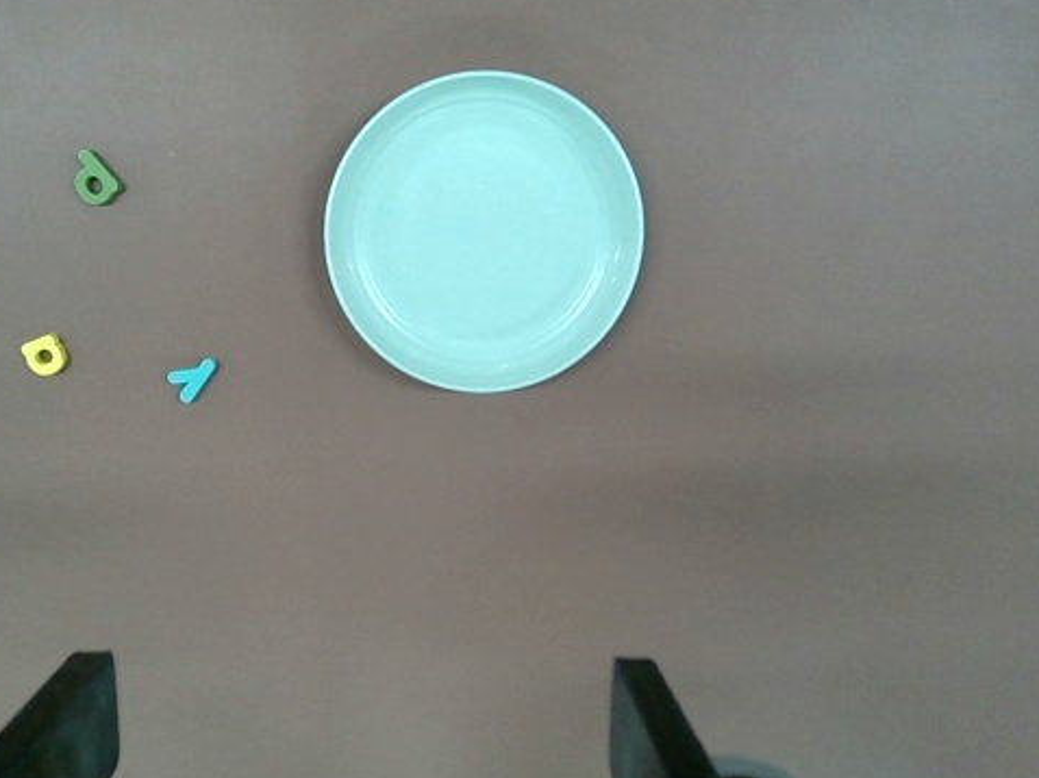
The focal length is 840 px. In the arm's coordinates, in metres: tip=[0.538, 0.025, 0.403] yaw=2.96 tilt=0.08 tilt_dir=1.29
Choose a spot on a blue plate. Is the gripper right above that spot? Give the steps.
Blue plate: pixel (487, 209)
Going straight down, the gripper lands at: (408, 346)
Gap right in the image ≈ 0.052 m
Gap up in the image ≈ 0.087 m
Image right, in the arm's axes = (cos(yaw), sin(yaw)) = (cos(2.96), sin(2.96)) = (-0.984, 0.181)
Image up, in the arm's axes = (-sin(yaw), cos(yaw)) = (-0.181, -0.984)
Move = gap right · image right + gap up · image up = 0.052 · (-0.984, 0.181) + 0.087 · (-0.181, -0.984) = (-0.067, -0.076) m
Target = tip + move = (0.538, 0.025) + (-0.067, -0.076) = (0.471, -0.051) m
Length of the move = √((-0.067)² + (-0.076)²) = 0.101 m
Lined up (within 0.02 m)? 0.101 ≥ 0.02, so no
